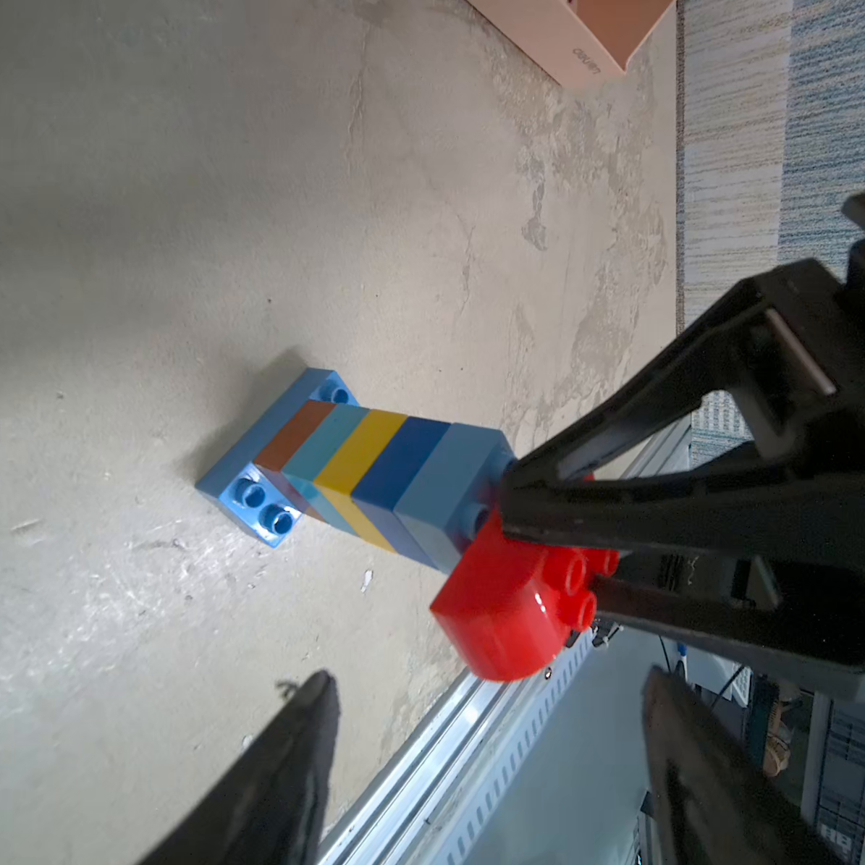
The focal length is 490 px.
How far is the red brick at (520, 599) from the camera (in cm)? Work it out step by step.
Real size: about 3.4 cm
Edges: (473, 672), (555, 546)
Size in the image = sqrt((555 - 473)^2 + (672 - 546)^2) = 150 px
Distance from the camera = focal length * real size / size in the image = 490 * 3.4 / 150 = 11.1 cm
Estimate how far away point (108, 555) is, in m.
0.159
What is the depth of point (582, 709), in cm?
49.3
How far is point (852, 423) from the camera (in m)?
0.091
